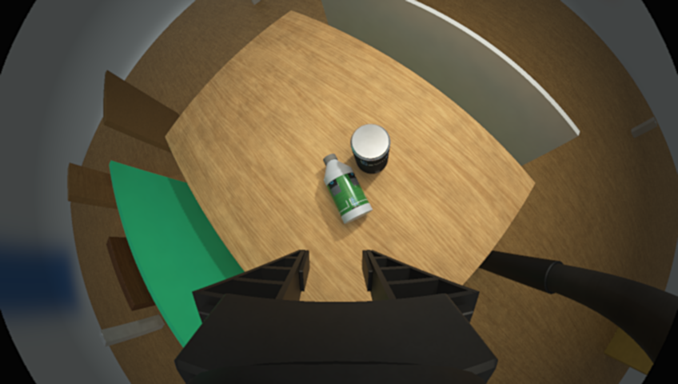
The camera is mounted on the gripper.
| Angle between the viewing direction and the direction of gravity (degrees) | 13 deg |
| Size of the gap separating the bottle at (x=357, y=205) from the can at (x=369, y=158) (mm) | 15 mm |
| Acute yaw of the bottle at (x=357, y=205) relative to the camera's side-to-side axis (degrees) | 64 deg |
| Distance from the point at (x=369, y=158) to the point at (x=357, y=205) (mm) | 93 mm |
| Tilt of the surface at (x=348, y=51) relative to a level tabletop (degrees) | 0 deg |
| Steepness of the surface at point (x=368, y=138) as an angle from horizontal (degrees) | 0 deg |
